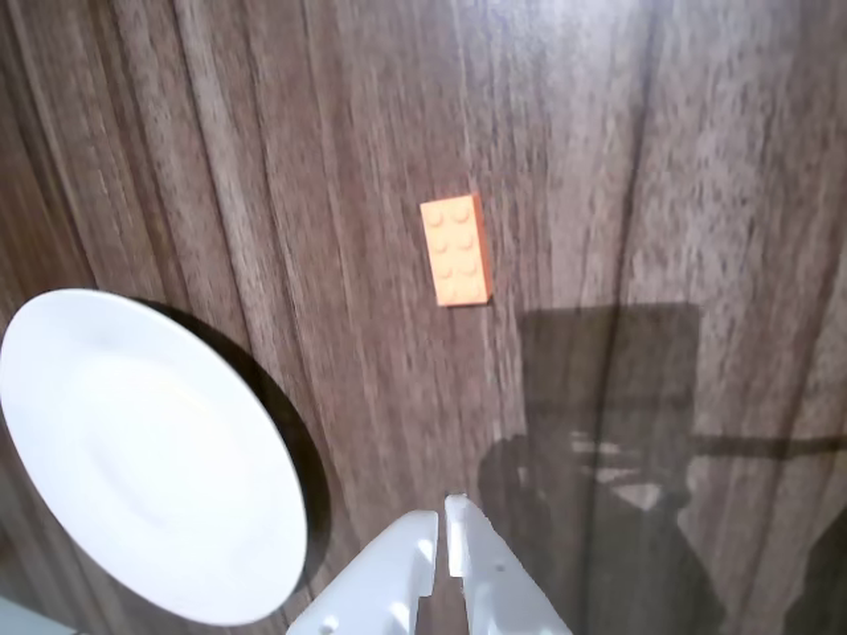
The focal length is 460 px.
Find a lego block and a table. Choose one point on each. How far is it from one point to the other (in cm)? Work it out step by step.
Lego block: at (457, 250), depth ≈ 15.1 cm
Table: at (741, 199), depth ≈ 12.7 cm
Gap in the image plane ≈ 7.5 cm
Depth gap = 15.1 − 12.7 = 2.4 cm
Straight-line distance = √(gap in the image plane² + depth gap²) = √(7.5² + 2.4²) = 7.9 cm
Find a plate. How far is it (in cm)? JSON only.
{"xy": [147, 451], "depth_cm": 25.8}
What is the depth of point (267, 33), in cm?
16.3
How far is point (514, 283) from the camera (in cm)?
15.8
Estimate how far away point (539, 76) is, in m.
0.136
